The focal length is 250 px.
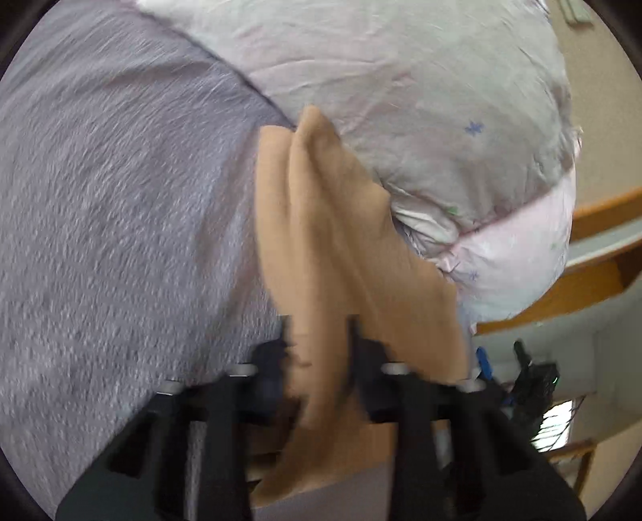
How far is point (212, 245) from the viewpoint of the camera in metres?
0.103

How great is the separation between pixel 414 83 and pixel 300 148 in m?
0.121

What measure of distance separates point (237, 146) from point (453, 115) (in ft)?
0.618

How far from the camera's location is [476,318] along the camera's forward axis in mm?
688

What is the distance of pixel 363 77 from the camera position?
153 millimetres

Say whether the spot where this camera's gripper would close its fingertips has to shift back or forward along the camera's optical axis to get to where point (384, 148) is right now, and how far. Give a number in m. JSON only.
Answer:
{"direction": "forward", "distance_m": 0.084}

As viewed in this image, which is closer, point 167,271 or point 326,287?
point 167,271

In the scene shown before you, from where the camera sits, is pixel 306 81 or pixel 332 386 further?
pixel 306 81

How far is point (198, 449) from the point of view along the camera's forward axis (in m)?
0.076

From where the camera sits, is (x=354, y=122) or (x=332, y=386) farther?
(x=354, y=122)

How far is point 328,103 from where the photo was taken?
6.98 inches

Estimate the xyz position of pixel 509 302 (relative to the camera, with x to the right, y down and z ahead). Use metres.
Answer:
(0.515, 0.102, 0.534)

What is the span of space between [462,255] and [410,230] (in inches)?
8.34

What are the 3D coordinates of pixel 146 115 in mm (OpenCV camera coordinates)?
(-81, -69, 78)

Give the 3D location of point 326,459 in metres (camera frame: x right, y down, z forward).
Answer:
(0.002, 0.092, 0.091)

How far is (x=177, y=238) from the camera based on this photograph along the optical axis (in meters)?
0.091

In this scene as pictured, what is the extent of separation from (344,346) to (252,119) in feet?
0.466

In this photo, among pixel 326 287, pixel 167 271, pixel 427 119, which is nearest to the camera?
pixel 167 271

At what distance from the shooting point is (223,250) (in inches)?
4.19

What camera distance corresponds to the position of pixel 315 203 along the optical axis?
122 mm

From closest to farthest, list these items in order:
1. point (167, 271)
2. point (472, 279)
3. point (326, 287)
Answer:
point (167, 271)
point (326, 287)
point (472, 279)

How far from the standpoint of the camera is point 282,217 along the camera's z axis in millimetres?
122

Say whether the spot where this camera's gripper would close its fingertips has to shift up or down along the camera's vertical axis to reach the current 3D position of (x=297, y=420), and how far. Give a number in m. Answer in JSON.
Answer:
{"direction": "down", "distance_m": 0.030}

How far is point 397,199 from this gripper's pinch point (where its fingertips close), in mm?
197

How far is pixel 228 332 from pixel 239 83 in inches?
6.22

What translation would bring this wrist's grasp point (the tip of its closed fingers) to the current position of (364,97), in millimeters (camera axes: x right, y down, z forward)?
(36, -173, 39)

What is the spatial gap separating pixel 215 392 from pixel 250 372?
16 mm
